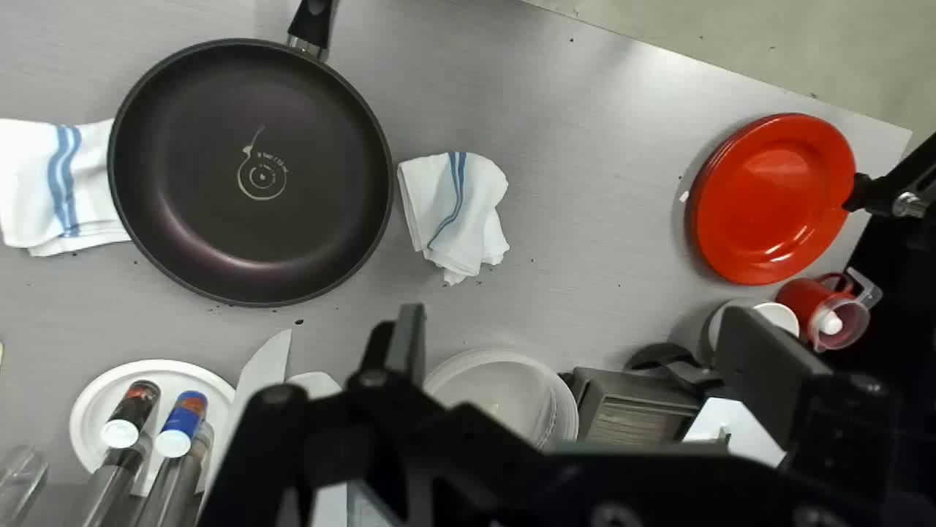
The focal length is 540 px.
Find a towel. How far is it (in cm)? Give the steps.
Position in the image: (457, 208)
Edges: (448, 152), (470, 277)
Span in pixels = √((470 - 448)² + (277 - 152)²) = 127 px
Real span ≈ 16.7 cm
Depth = focal length · real span / span in pixels = 540 · 16.7 / 127 = 71.0 cm
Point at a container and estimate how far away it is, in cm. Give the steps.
Position in the image: (545, 385)
Edges: (444, 361), (577, 421)
Span in pixels = √((577 - 444)² + (421 - 361)²) = 146 px
Real span ≈ 22.0 cm
Depth = focal length · real span / span in pixels = 540 · 22.0 / 146 = 81.4 cm
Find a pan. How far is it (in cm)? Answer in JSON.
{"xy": [255, 183], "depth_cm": 66.4}
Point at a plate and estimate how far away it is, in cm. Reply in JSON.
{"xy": [90, 408], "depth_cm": 71.8}
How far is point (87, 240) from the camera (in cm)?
63.5
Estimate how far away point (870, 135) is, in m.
0.800
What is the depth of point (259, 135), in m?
0.648
